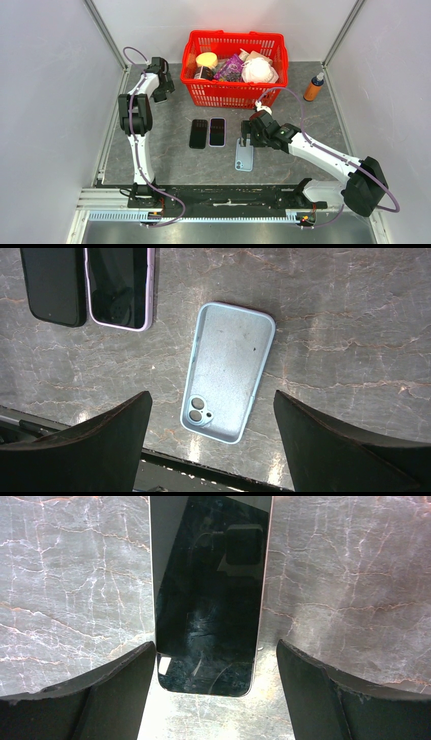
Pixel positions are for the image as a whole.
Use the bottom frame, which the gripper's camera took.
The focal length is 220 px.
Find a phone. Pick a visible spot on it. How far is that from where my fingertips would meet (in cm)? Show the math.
Where the fingertips would meet: at (216, 646), depth: about 14.9 cm
Phone: at (208, 598), depth: about 14.3 cm
Forward = object depth - fingertip depth = 14.3 - 14.9 = -0.6 cm
Right of the fingertips: about -0.5 cm
Down from the fingertips: about -3.2 cm
Distance = sqrt(forward^2 + right^2 + down^2) = sqrt((-0.6)^2 + (-0.5)^2 + (-3.2)^2) = 3.3 cm
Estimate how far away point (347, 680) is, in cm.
8.1
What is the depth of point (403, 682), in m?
0.16
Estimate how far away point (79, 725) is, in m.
0.07
